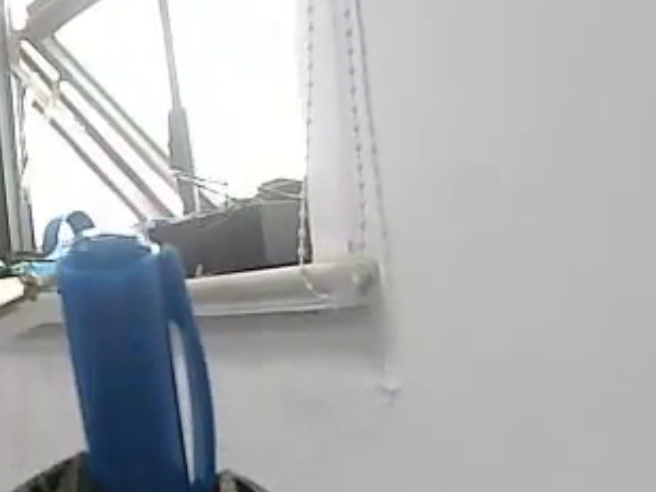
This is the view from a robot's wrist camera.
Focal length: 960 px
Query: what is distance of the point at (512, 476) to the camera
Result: approx. 582 mm
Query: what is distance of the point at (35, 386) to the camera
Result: approx. 1109 mm
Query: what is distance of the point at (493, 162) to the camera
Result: approx. 578 mm
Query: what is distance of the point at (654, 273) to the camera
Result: approx. 509 mm
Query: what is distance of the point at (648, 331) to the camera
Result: approx. 514 mm
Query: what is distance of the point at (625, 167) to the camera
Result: approx. 518 mm
